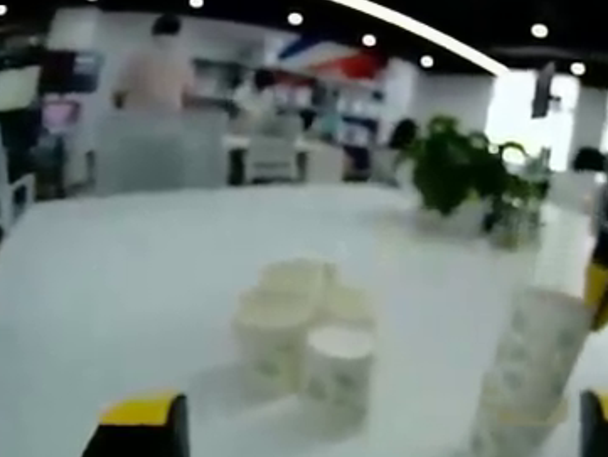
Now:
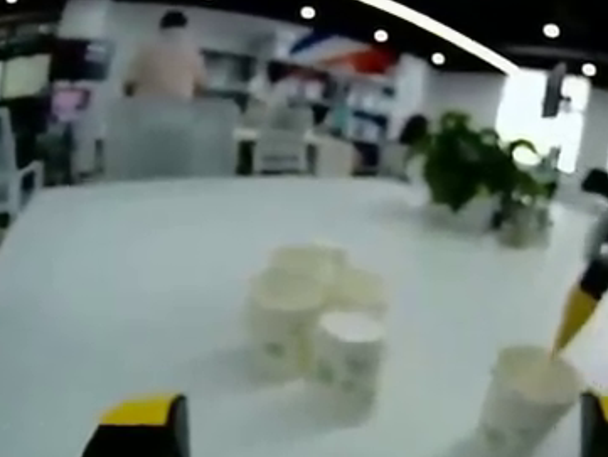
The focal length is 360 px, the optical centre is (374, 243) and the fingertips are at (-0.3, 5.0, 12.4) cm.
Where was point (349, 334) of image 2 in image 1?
[338, 350]
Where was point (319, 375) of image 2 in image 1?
[310, 392]
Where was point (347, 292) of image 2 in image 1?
[336, 308]
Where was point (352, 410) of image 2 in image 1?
[344, 425]
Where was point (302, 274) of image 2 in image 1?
[291, 290]
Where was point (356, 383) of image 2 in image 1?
[346, 399]
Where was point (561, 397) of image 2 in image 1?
[551, 409]
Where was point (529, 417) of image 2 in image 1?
[519, 428]
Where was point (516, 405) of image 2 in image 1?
[505, 414]
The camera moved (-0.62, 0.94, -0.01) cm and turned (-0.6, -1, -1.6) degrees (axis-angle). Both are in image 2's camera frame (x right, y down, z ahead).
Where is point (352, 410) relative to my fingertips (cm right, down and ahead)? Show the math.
Match in image 1: (344, 425)
Lens distortion: too large to triangulate
Depth ~ 27.2 cm
Right of the camera ~ -1.8 cm
Down from the camera ~ 13.6 cm
From the fingertips = (right, down, depth) - fingertips = (-1.8, 13.6, 27.2) - (-0.3, 5.0, 12.4) = (-1.5, 8.6, 14.8) cm
Would the fingertips close on that exact spot? no
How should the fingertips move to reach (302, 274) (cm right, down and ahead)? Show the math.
Match in image 1: (291, 290)
Lens distortion: small
Without the rotation = (291, 290) rotated by (0.6, 1, 1.6) degrees = (296, 284)
Parallax in y = 284 - 274 = 10 px
Pixels from centre = 284 - 243 = 41 px
Depth = (focal length * move down - pixels from centre * move ahead) / parallax = (360 * 0.94 - 41 * (-0.01)) / 10 = (338.4 - (-0.41)) / 10 = 338.81 / 10 = 33.9 cm
Right of the camera = (x - centre x) * depth / focal length = (302 - 374) * 33.9 / 360 = -6.8 cm
Down from the camera = (y - centre y) * depth / focal length = (274 - 243) * 33.9 / 360 = 2.9 cm
From the fingertips = (right, down, depth) - fingertips = (-6.8, 2.9, 33.9) - (-0.3, 5.0, 12.4) = (-6.5, -2.1, 21.5) cm
Would the fingertips close on that exact spot? no
